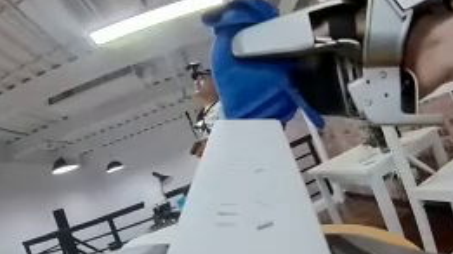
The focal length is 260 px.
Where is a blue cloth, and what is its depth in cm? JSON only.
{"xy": [252, 87], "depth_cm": 21.3}
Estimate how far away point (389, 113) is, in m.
0.170
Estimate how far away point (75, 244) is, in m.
3.072
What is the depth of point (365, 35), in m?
0.163
